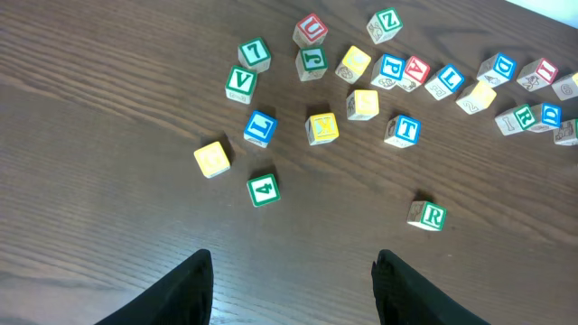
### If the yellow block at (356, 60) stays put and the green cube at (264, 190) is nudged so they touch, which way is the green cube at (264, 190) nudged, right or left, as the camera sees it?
right

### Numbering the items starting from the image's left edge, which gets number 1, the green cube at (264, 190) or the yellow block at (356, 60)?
the green cube

